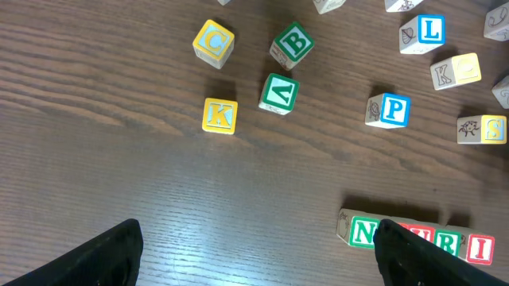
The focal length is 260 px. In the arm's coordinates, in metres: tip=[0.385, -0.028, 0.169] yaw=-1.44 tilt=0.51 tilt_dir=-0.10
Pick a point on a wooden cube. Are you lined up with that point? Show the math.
Wooden cube: pixel (456, 71)
Going straight down, the gripper lands at: (233, 182)
Gap right in the image ≈ 0.229 m
Gap up in the image ≈ 0.117 m
Image right, in the arm's axes = (cos(yaw), sin(yaw)) = (cos(-1.44), sin(-1.44)) = (0.130, -0.991)
Image up, in the arm's axes = (-sin(yaw), cos(yaw)) = (0.991, 0.130)
Move = gap right × image right + gap up × image up = 0.229 × (0.130, -0.991) + 0.117 × (0.991, 0.130) = (0.146, -0.212) m
Goal = tip + move = (0.385, -0.028) + (0.146, -0.212) = (0.531, -0.240) m
Length of the move = √(0.146² + (-0.212)²) = 0.257 m
Lined up (within 0.02 m)? 0.257 ≥ 0.02, so no
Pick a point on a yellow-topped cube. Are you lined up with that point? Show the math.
Yellow-topped cube: pixel (219, 110)
Going straight down, the gripper lands at: (233, 182)
Gap right in the image ≈ -0.015 m
Gap up in the image ≈ 0.070 m
Image right, in the arm's axes = (cos(yaw), sin(yaw)) = (cos(-1.44), sin(-1.44)) = (0.130, -0.991)
Image up, in the arm's axes = (-sin(yaw), cos(yaw)) = (0.991, 0.130)
Move = gap right × image right + gap up × image up = -0.015 × (0.130, -0.991) + 0.070 × (0.991, 0.130) = (0.067, 0.024) m
Goal = tip + move = (0.385, -0.028) + (0.067, 0.024) = (0.452, -0.004) m
Length of the move = √(0.067² + 0.024²) = 0.071 m
Lined up (within 0.02 m)? 0.071 ≥ 0.02, so no
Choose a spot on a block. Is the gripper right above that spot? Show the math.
Block: pixel (292, 46)
Going straight down, the gripper lands at: (233, 182)
Gap right in the image ≈ 0.053 m
Gap up in the image ≈ 0.133 m
Image right, in the arm's axes = (cos(yaw), sin(yaw)) = (cos(-1.44), sin(-1.44)) = (0.130, -0.991)
Image up, in the arm's axes = (-sin(yaw), cos(yaw)) = (0.991, 0.130)
Move = gap right × image right + gap up × image up = 0.053 × (0.130, -0.991) + 0.133 × (0.991, 0.130) = (0.139, -0.035) m
Goal = tip + move = (0.385, -0.028) + (0.139, -0.035) = (0.524, -0.063) m
Length of the move = √(0.139² + (-0.035)²) = 0.143 m
Lined up (within 0.02 m)? 0.143 ≥ 0.02, so no
